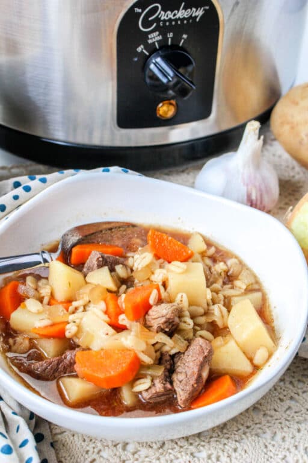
Q: Am I right that the carrot slice @ (107,366) is closer to the camera than the garlic bulb, or not? (yes/no)
A: yes
Q: How far does the camera sit from the control knob? I need it in millimetres.
A: 598
Q: I'd like the distance from the camera to the potato @ (249,329). I need it in millimetres.
A: 521
Q: Between the spot at pixel (307,74) and the spot at pixel (255,20), what's closest to the camera?
A: spot at pixel (255,20)
Q: What is the depth value of the spot at pixel (171,103)? I need it in millimetres.
A: 635
